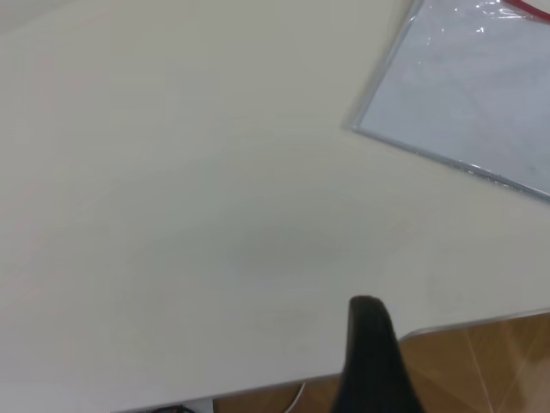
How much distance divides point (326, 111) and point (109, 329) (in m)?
0.304

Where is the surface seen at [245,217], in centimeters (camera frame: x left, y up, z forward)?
(3.5, -0.4, 51.2)

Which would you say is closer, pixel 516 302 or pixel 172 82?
pixel 516 302

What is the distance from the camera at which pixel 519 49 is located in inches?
22.39

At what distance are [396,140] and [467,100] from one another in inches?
3.45

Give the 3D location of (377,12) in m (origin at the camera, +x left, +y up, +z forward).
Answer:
(-0.111, 0.229, 0.607)

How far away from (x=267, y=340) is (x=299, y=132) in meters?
0.216

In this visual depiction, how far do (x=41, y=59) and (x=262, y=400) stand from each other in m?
0.809

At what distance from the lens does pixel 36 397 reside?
450 millimetres

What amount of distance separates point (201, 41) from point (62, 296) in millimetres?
314

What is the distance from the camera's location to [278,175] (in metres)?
0.530

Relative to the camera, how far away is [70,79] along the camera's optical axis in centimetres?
58.8

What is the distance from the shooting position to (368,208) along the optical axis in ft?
1.676

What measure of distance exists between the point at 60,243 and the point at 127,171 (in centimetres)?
9.5

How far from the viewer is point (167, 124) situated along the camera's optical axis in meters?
0.559

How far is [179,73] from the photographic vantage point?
23.03 inches

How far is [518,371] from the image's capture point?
1.196 m

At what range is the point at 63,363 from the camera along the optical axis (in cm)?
46.2

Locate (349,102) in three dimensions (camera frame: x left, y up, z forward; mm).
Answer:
(-73, 117, 560)

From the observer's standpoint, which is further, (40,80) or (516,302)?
(40,80)
